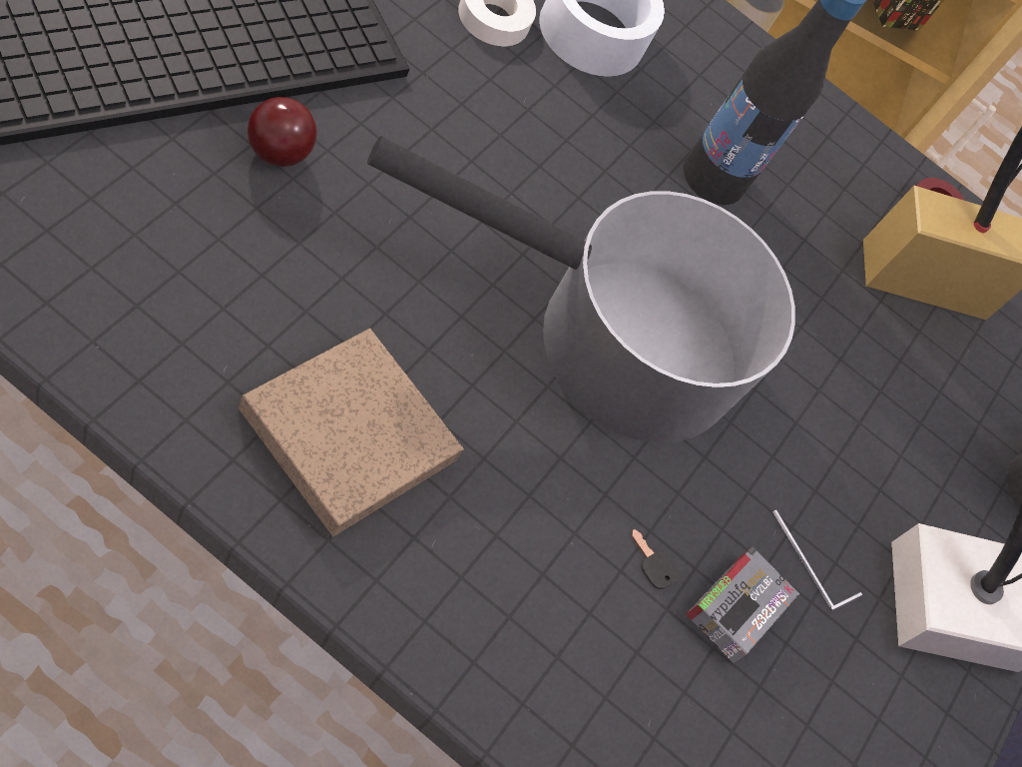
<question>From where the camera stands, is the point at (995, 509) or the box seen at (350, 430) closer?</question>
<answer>the box seen at (350, 430)</answer>
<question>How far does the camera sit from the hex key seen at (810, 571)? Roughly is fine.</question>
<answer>about 1.01m</answer>
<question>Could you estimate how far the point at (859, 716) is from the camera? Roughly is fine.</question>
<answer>about 0.96m</answer>
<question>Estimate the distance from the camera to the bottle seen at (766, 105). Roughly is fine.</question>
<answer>about 1.06m</answer>
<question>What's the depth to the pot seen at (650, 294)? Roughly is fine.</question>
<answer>about 1.09m</answer>
